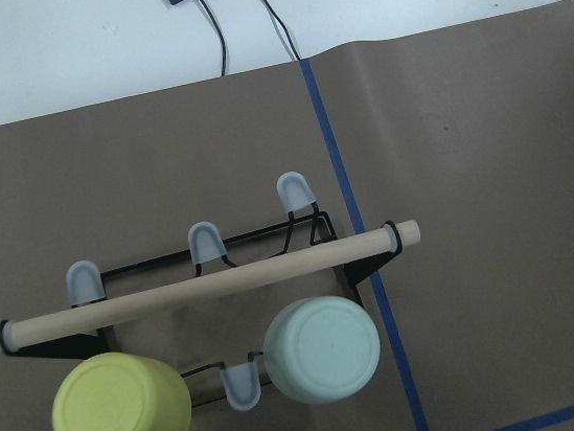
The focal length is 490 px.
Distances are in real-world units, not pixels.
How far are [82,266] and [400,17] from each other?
55.3cm

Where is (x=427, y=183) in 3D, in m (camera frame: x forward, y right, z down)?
(0.486, 0.138, -0.032)

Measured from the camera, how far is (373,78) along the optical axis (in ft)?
1.692

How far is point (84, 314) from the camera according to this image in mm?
265

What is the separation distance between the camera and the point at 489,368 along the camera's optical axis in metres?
0.438

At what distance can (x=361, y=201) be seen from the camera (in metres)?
0.478

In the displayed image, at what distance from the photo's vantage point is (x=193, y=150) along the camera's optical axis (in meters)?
0.485

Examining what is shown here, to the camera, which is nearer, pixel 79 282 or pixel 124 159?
pixel 79 282

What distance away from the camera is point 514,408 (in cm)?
42.9

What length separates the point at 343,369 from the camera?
0.921 ft

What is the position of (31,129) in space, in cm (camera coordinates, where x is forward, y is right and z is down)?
(48.3, -25.8, -8.7)

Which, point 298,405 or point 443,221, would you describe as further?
point 443,221

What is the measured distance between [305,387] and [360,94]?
33.0 cm

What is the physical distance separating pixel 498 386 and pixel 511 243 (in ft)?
0.440

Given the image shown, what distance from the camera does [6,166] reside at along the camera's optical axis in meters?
0.470

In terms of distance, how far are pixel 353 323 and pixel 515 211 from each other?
275 mm

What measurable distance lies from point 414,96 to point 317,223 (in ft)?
0.569

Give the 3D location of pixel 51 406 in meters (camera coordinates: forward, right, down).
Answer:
(0.410, -0.203, 0.165)

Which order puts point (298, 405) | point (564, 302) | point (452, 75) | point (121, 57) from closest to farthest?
point (298, 405), point (564, 302), point (452, 75), point (121, 57)

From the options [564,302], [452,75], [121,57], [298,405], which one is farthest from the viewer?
[121,57]

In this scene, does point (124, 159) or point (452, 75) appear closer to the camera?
point (124, 159)

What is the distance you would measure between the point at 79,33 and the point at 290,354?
1.783ft

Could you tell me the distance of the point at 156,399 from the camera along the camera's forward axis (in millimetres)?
269
